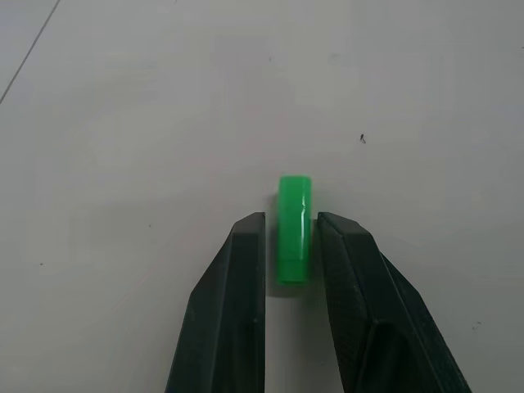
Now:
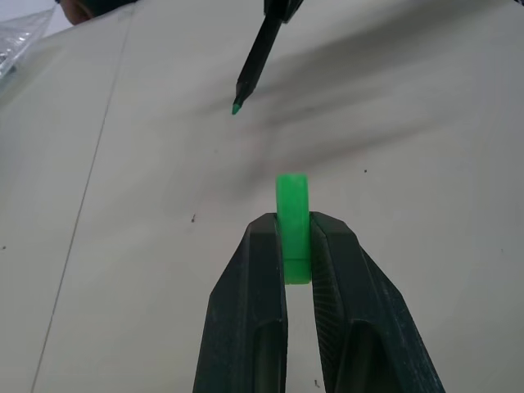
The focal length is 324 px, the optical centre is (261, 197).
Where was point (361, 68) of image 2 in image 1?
out of view
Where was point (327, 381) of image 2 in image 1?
on the gripper
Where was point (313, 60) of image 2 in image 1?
out of view
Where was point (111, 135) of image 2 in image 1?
out of view
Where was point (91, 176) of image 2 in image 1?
out of view
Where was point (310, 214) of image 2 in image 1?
on the gripper
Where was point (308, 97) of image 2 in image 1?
out of view
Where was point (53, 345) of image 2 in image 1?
[35, 57]
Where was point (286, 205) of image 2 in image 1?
moved
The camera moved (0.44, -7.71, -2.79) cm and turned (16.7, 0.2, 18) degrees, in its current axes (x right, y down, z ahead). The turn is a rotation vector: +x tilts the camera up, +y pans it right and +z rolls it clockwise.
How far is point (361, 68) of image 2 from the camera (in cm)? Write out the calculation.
Match in image 1: out of view, so can't triangulate
Estimated depth ≈ 26.0 cm
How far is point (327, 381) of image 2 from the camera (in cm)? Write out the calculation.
Match in image 1: it moves with the camera, so can't triangulate
Estimated depth ≈ 7.1 cm
